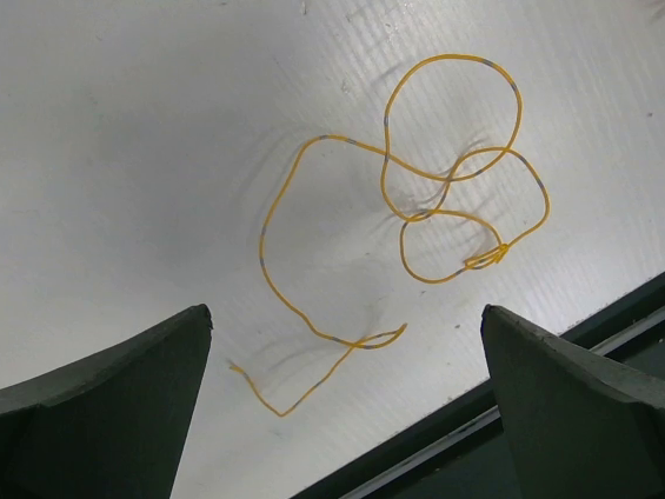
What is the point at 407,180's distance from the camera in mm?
212

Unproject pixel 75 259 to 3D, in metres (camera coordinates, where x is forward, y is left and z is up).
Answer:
(0.214, 0.117, -0.005)

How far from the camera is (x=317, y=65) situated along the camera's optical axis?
0.632 ft

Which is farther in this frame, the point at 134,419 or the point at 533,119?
the point at 533,119

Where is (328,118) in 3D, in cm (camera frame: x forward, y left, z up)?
(20.0, 0.1, 5.6)

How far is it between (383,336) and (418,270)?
0.132 feet

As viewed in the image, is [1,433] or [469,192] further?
[469,192]

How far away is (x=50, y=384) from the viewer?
0.280 feet

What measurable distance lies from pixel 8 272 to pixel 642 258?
0.311 metres

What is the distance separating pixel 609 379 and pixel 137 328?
0.681 ft

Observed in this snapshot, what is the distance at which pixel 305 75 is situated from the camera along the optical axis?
194 mm

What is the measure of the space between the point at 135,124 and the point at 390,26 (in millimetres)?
113

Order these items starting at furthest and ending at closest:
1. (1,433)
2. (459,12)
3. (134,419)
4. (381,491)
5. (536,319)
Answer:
(381,491)
(536,319)
(459,12)
(134,419)
(1,433)

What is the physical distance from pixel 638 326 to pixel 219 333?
0.231 metres

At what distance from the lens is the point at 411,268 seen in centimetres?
22.8

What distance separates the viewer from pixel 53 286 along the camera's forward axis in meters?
0.218

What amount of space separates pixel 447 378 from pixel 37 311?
0.691 ft

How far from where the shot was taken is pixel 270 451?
0.261 meters

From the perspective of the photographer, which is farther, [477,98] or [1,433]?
[477,98]

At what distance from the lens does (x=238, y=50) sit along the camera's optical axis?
0.189 meters

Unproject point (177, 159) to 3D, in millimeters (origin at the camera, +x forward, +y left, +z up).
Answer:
(202, 67, 39)

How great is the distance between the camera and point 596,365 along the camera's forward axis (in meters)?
0.091

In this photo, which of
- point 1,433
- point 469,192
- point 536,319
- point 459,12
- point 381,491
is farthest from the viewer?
point 381,491
